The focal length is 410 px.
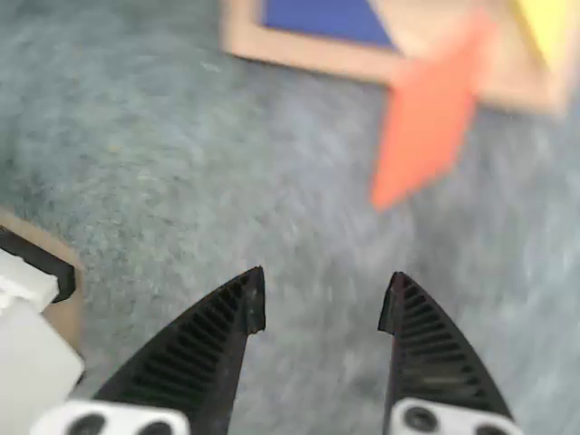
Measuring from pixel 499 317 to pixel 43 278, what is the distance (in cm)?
21.1

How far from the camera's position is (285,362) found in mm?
210

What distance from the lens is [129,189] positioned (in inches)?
6.59

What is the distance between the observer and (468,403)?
0.078 metres

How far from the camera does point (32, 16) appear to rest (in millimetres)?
140

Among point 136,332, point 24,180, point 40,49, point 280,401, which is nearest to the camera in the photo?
point 40,49

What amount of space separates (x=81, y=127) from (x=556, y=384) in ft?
0.877

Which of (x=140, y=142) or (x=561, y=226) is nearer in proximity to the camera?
(x=140, y=142)

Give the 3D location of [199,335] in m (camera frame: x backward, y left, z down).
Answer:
(-0.098, 0.024, 0.028)

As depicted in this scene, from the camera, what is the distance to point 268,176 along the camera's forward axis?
6.58 inches

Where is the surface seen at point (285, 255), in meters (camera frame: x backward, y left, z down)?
(-0.184, 0.006, 0.017)

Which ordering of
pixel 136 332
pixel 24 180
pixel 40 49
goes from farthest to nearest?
1. pixel 136 332
2. pixel 24 180
3. pixel 40 49

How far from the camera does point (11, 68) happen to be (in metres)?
0.147

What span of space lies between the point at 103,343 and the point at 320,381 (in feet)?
0.363

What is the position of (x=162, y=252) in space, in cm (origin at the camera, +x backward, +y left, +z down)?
(-18.0, 6.0, 1.5)

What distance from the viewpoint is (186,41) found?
0.145 metres

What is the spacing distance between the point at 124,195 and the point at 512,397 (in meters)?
0.227

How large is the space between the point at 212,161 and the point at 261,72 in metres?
0.040

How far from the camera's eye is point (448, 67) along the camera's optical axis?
0.148m

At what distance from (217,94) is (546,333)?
0.643 feet

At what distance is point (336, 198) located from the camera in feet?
0.567

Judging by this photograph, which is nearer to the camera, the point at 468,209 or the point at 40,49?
the point at 40,49

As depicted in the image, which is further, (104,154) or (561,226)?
(561,226)
